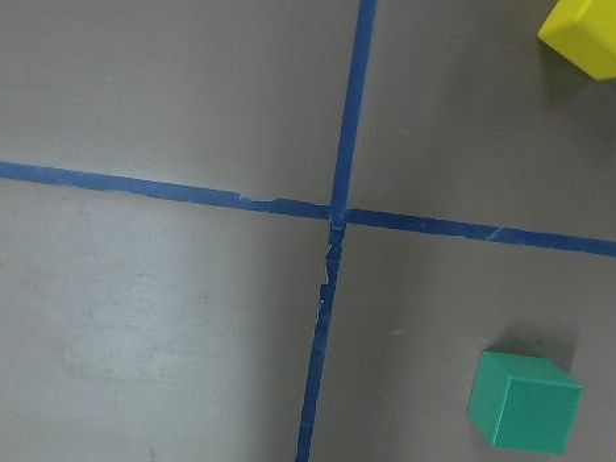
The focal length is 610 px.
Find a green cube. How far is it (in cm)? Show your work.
Position in the image: (523, 407)
Opposite edges: (473, 392), (575, 415)
Apparent size = √((575 − 473)² + (415 − 392)²) = 105 px
Real size ≈ 6.5 cm
Depth = focal length × real size ÷ apparent size = 610 × 6.5 ÷ 105 = 37.8 cm
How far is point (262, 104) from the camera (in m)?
0.369
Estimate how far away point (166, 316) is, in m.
0.403
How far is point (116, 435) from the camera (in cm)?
42.6
